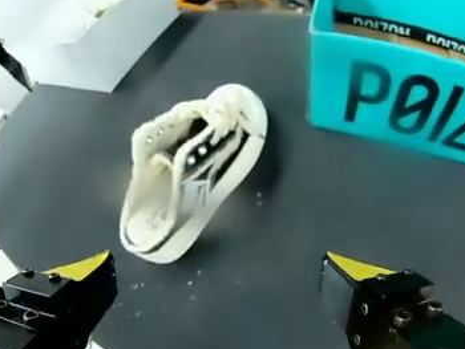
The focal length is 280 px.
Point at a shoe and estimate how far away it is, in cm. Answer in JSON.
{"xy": [194, 154], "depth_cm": 29.0}
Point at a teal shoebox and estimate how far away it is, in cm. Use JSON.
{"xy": [429, 90], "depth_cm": 23.2}
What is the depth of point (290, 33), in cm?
49.5
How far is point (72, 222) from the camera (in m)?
0.388
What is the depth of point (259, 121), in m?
0.362
